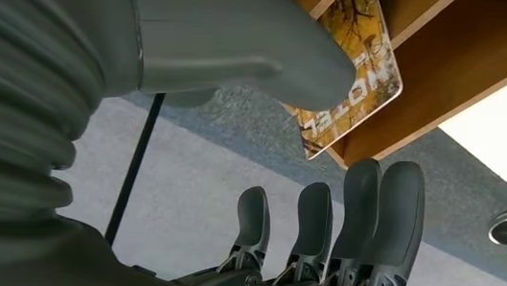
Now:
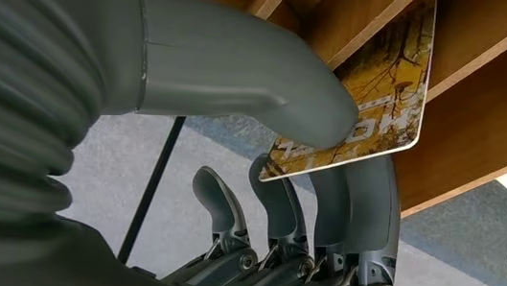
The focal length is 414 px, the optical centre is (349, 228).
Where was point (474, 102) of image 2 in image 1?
[427, 59]
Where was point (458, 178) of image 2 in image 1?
[414, 124]
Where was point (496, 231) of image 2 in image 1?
[475, 210]
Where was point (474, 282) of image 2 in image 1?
[456, 261]
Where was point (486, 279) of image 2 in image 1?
[467, 258]
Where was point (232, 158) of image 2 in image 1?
[210, 148]
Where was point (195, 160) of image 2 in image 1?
[172, 151]
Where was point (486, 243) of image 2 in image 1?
[465, 221]
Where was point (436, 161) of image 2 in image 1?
[396, 113]
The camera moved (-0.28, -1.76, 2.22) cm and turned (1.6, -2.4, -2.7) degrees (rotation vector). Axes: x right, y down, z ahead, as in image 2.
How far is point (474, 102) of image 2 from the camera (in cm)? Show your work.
Same point in image 1: (427, 59)
Lens distortion: small
With the camera's turn undone = (427, 59) rotated by (-1.6, 2.4, 2.7) degrees = (452, 75)
Parallax in y = 75 - 102 = -27 px
Pixels from centre = 75 - 228 = -153 px
Depth = (focal length × move down - pixels from centre × move ahead) / parallax = (414 × (-1.76) - (-153) × 2.22) / (-27) = (-728.64 - (-339.66)) / (-27) = -388.98 / (-27) = 14.4 cm
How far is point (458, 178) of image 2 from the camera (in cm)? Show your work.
Same point in image 1: (414, 124)
Lens distortion: small
With the camera's turn undone = (414, 124) rotated by (-1.6, 2.4, 2.7) degrees = (436, 139)
Parallax in y = 139 - 178 = -39 px
Pixels from centre = 139 - 228 = -89 px
Depth = (focal length × move down - pixels from centre × move ahead) / parallax = (414 × (-1.76) - (-89) × 2.22) / (-39) = (-728.64 - (-197.58)) / (-39) = -531.06 / (-39) = 13.6 cm
